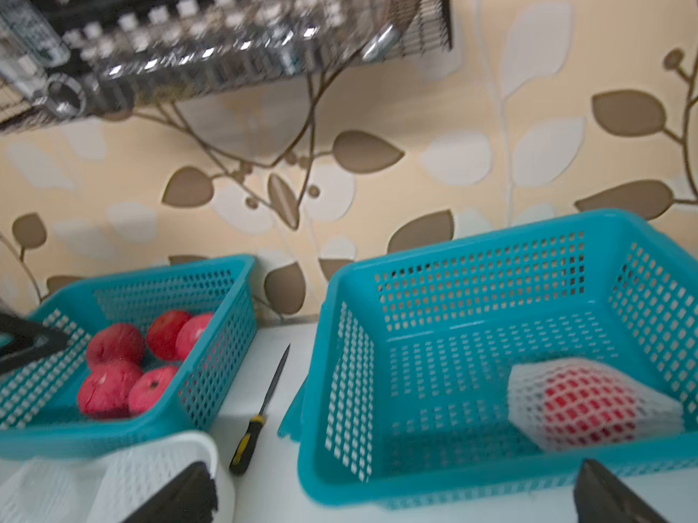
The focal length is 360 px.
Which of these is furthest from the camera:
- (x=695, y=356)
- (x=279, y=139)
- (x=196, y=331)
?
(x=196, y=331)

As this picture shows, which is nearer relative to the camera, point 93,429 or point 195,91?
point 195,91

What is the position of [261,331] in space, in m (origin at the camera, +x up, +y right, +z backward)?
(-0.100, -0.130, -0.568)

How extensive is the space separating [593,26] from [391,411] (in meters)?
0.410

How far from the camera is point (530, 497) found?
28.1 cm

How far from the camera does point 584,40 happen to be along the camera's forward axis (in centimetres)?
33.5

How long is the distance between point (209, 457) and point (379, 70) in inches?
15.53

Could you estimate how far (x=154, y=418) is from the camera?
0.352m

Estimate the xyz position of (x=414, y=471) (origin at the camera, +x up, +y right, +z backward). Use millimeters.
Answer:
(-185, 62, -327)

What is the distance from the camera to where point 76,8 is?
0.861 ft

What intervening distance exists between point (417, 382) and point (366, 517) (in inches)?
5.45

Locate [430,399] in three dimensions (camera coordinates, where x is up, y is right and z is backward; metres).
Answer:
(-0.141, 0.091, -0.382)

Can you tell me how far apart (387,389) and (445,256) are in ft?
0.524

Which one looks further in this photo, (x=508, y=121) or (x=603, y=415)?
(x=508, y=121)

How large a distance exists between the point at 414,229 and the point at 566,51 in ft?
0.784

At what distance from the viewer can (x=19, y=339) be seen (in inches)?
13.85

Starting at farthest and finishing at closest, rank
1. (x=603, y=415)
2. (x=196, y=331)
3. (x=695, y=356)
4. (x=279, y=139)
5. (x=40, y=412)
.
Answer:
(x=40, y=412) > (x=196, y=331) > (x=279, y=139) > (x=695, y=356) > (x=603, y=415)

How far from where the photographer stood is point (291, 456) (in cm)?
38.5

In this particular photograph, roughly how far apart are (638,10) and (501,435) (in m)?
0.392

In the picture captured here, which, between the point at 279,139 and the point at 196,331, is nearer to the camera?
the point at 279,139

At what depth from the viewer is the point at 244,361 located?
0.527 metres

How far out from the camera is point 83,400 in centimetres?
47.5

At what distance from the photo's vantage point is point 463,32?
13.91 inches
